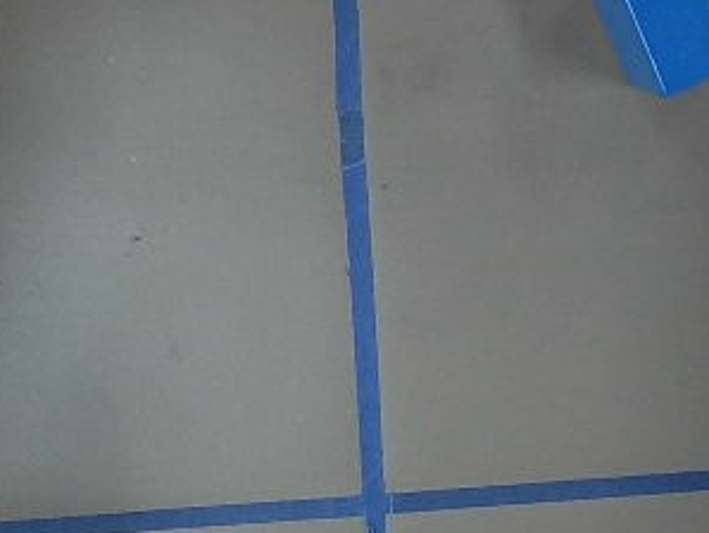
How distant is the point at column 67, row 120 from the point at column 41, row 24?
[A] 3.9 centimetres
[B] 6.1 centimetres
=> A
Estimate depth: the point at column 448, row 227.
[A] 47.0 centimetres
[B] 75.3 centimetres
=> A
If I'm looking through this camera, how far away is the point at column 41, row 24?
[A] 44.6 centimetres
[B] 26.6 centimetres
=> A
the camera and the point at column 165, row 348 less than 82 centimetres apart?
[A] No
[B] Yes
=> B
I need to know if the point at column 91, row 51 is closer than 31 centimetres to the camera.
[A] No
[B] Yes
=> A
